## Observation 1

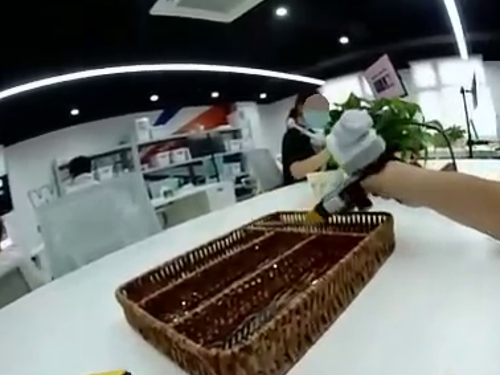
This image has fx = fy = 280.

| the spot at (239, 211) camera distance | 1.02 meters |
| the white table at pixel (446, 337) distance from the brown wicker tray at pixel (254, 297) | 0.20 meters |
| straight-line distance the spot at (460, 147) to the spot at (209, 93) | 4.56 meters |
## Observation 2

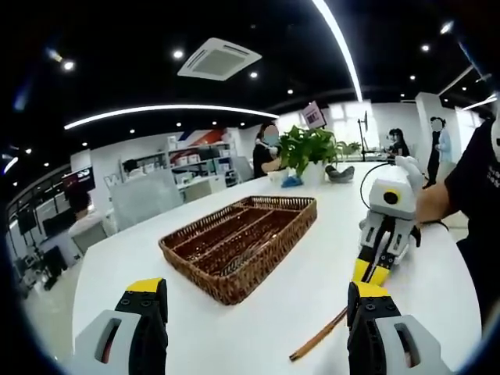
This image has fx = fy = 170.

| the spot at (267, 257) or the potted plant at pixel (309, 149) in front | the spot at (267, 257) |
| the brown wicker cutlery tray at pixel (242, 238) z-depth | 0.32 meters |
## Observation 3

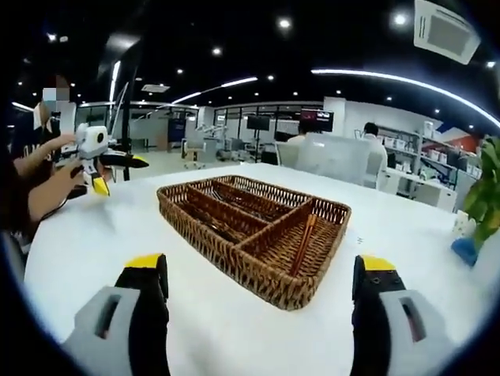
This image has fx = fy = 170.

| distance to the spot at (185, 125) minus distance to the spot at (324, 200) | 4.92 meters |
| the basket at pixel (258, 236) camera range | 0.21 meters |
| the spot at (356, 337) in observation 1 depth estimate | 0.20 meters |
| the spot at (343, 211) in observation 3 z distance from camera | 0.32 meters |
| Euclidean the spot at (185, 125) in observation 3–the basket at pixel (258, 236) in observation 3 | 5.96 meters |
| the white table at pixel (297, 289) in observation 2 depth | 0.20 meters |
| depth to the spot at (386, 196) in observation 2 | 0.17 meters |
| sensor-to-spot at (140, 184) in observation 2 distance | 0.82 meters |
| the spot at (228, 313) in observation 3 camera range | 0.14 meters |
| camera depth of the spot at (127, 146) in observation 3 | 0.65 meters |
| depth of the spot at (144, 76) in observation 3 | 3.31 meters |
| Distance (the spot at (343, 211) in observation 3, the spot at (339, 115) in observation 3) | 4.82 meters |
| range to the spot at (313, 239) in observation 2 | 0.32 meters |
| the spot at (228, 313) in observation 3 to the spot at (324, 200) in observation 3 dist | 0.30 meters |
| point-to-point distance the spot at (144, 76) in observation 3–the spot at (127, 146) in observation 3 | 4.69 meters |
